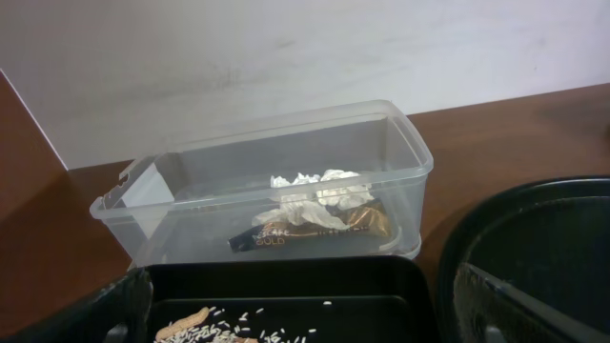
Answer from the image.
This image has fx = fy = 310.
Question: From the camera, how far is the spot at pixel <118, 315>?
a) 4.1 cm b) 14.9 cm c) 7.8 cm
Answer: c

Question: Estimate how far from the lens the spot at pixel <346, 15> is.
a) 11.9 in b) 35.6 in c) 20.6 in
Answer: c

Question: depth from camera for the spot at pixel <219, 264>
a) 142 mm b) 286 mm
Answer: b

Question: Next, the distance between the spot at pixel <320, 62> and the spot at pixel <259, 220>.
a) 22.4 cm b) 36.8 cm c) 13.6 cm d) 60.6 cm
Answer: b

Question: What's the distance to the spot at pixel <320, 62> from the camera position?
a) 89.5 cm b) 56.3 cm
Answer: b

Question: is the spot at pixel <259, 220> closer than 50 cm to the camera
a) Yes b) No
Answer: a

